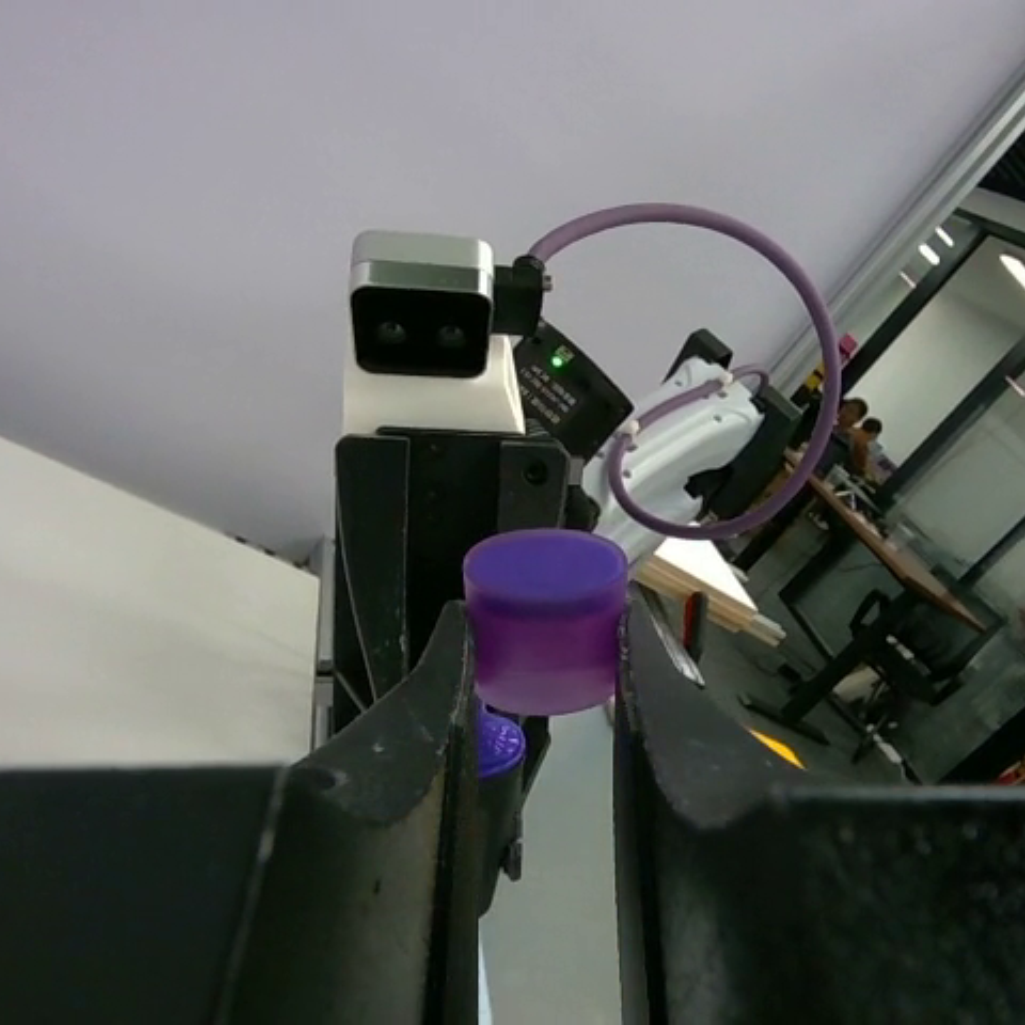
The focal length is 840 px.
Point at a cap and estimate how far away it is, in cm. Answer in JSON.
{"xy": [547, 620], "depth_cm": 12.5}
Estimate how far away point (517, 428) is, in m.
0.276
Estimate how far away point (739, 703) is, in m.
3.669
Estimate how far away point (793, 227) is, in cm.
79.4
